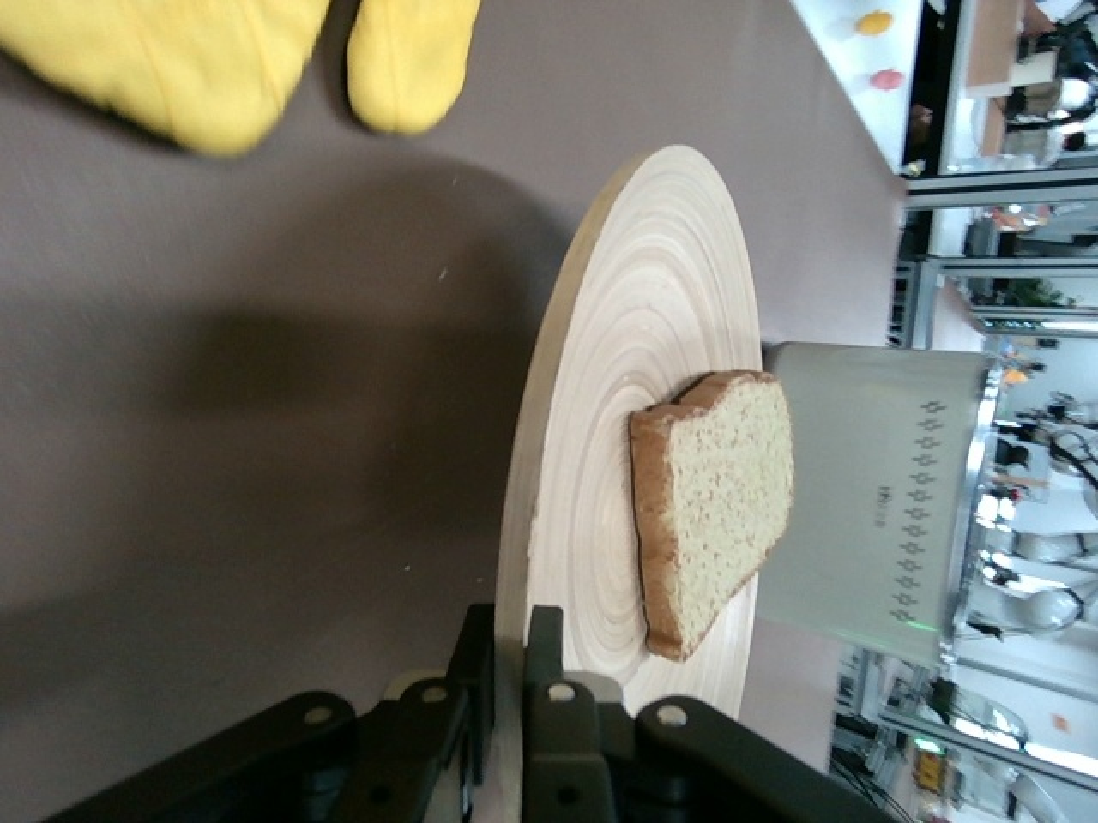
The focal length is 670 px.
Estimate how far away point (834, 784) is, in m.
0.095
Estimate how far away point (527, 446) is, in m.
0.150
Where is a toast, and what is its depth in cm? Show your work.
Position in the image: (721, 508)
Opposite edges: (707, 373), (720, 613)
Size in pixels = sqrt((720 - 707)**2 + (613 - 373)**2) = 240 px
Real size ~ 11.4 cm
Distance from the camera = focal length * real size / size in pixels = 670 * 11.4 / 240 = 31.8 cm
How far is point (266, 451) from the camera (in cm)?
21.0
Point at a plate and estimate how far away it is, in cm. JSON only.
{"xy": [635, 328], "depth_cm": 25.4}
